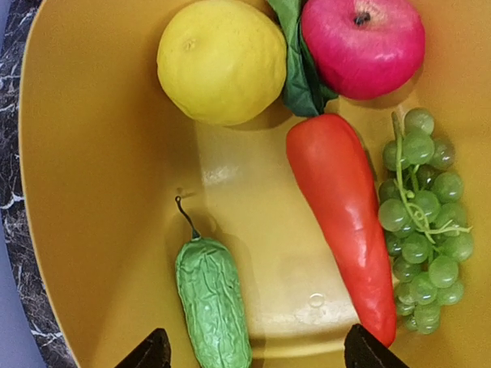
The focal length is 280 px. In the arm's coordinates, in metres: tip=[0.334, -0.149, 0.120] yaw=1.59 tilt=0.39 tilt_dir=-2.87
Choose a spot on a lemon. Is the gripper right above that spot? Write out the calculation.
Lemon: at (222, 54)
Spot straight below the gripper: (272, 266)
Offset right in the image ≈ -0.017 m
Offset up in the image ≈ 0.119 m
Image right, in the arm's axes = (cos(yaw), sin(yaw)) = (cos(1.59), sin(1.59)) = (-0.019, 1.000)
Image up, in the arm's axes = (-sin(yaw), cos(yaw)) = (-1.000, -0.019)
Move = offset right × image right + offset up × image up = -0.017 × (-0.019, 1.000) + 0.119 × (-1.000, -0.019) = (-0.119, -0.019) m
Goal = tip + move = (0.334, -0.149) + (-0.119, -0.019) = (0.215, -0.168) m
Length of the move = √((-0.119)² + (-0.019)²) = 0.121 m
Lined up (within 0.02 m)? 0.121 ≥ 0.02, so no
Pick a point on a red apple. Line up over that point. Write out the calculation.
Red apple: at (366, 44)
Spot straight below the gripper: (272, 266)
Offset right in the image ≈ 0.052 m
Offset up in the image ≈ 0.124 m
Image right, in the arm's axes = (cos(yaw), sin(yaw)) = (cos(1.59), sin(1.59)) = (-0.019, 1.000)
Image up, in the arm's axes = (-sin(yaw), cos(yaw)) = (-1.000, -0.019)
Move = offset right × image right + offset up × image up = 0.052 × (-0.019, 1.000) + 0.124 × (-1.000, -0.019) = (-0.125, 0.050) m
Goal = tip + move = (0.334, -0.149) + (-0.125, 0.050) = (0.209, -0.099) m
Length of the move = √((-0.125)² + 0.050²) = 0.135 m
Lined up before moving (within 0.02 m)? 0.135 ≥ 0.02, so no
